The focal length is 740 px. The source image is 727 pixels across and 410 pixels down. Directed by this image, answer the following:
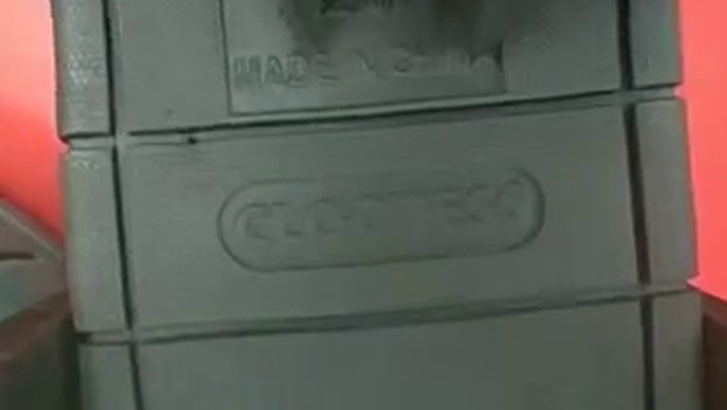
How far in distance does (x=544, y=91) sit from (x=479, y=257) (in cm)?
2.1

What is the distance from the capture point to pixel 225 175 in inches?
3.32

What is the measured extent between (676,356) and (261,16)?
0.207ft

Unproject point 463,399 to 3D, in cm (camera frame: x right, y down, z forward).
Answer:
(1.2, 2.3, 8.9)

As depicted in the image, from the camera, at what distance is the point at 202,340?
8.6cm

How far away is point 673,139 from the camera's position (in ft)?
0.288

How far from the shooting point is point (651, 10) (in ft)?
0.281

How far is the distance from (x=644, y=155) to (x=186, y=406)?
6.1 cm

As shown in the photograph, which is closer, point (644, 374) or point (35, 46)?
point (644, 374)

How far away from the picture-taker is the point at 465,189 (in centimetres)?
8.6

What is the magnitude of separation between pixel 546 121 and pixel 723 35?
0.459 ft

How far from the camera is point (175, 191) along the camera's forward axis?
8.4 centimetres

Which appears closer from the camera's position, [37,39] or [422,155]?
[422,155]

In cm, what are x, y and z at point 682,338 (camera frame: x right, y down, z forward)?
(3.8, 1.6, 9.0)

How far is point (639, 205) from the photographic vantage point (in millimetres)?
88

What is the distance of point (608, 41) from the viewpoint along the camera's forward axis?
0.086 meters

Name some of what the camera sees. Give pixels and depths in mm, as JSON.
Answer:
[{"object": "black slide", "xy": [377, 329], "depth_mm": 87}]
